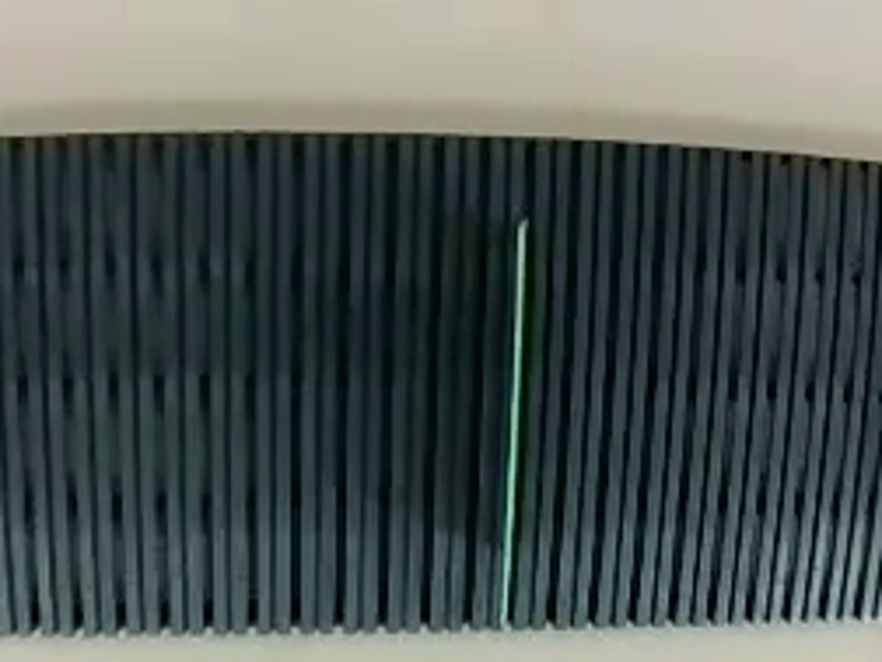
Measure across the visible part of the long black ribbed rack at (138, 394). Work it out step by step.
Actual size ≈ 17.8 cm
Edge pixels: (429, 136), (442, 633)
Apparent size = sqrt((442 - 429)^2 + (633 - 136)^2) = 497 px
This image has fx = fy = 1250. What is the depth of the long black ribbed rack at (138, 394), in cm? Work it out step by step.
Distance from the camera = focal length * actual size / apparent size = 1250 * 17.8 / 497 = 44.8 cm
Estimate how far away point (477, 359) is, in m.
0.434
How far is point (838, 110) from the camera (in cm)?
43.7
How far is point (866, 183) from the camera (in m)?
0.423
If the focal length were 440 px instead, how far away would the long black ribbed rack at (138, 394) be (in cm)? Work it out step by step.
Distance from the camera = focal length * actual size / apparent size = 440 * 17.8 / 497 = 15.8 cm
